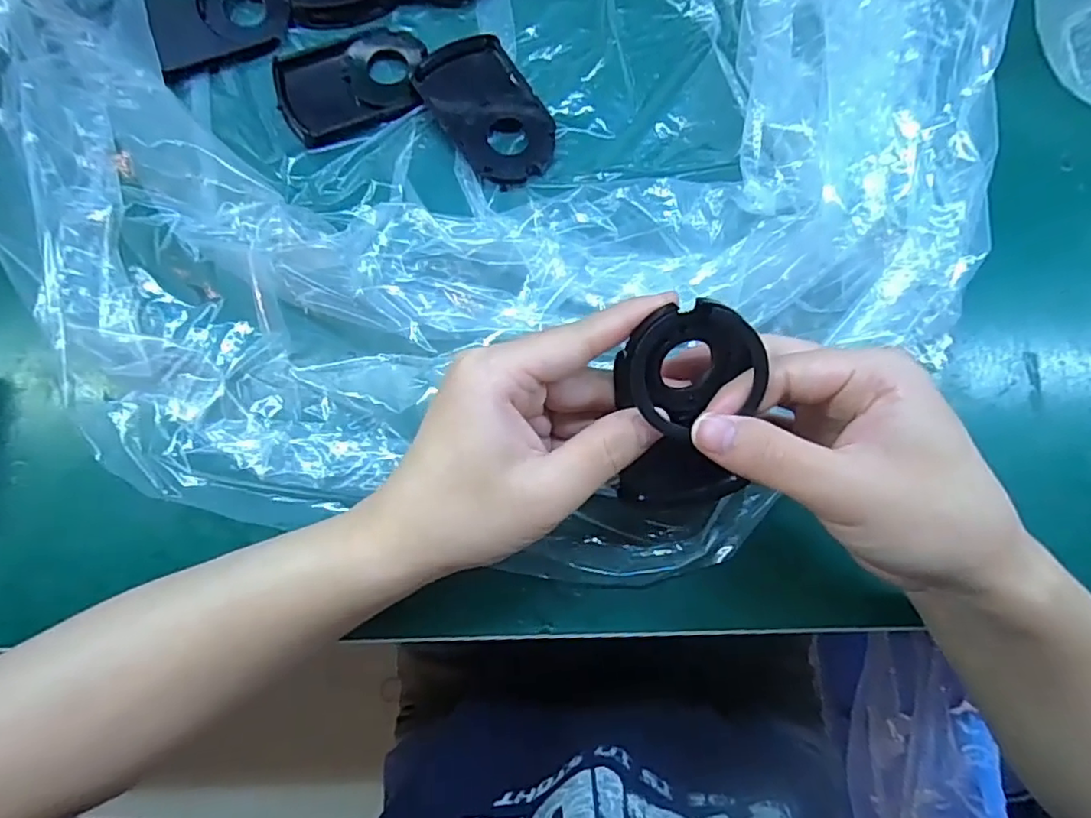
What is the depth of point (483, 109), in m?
0.329
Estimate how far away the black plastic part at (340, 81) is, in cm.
34.0
